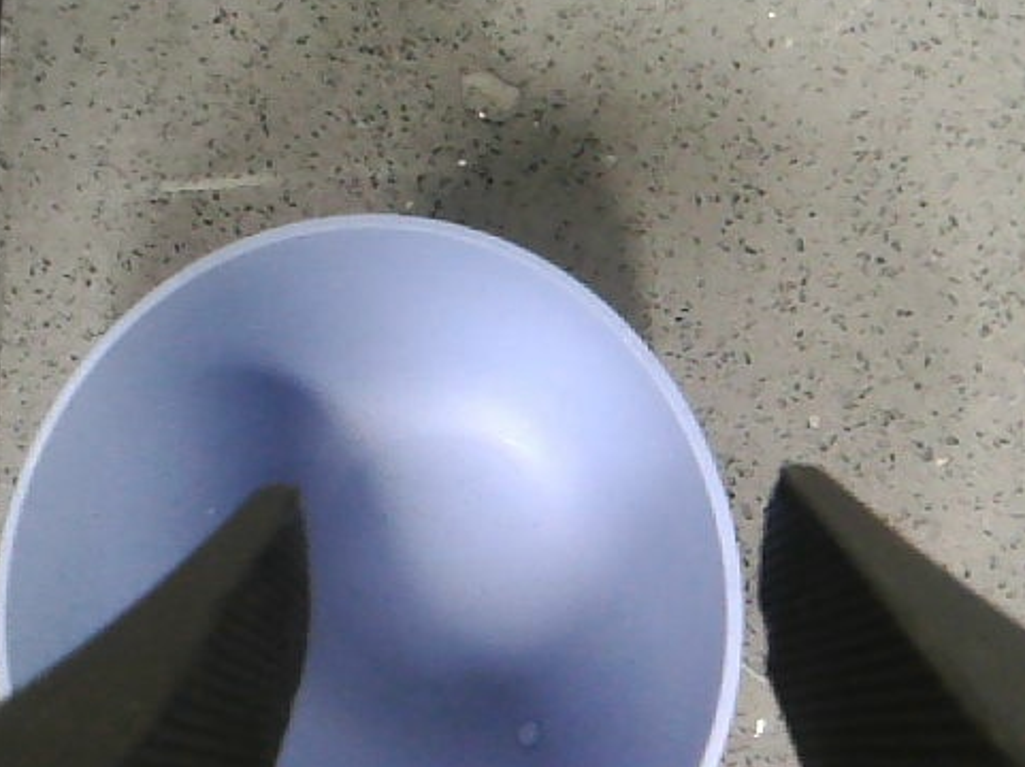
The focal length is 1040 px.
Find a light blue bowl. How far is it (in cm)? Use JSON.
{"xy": [525, 574], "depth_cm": 25.8}
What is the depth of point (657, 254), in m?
0.279
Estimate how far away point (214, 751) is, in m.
0.084
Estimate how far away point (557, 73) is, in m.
0.294
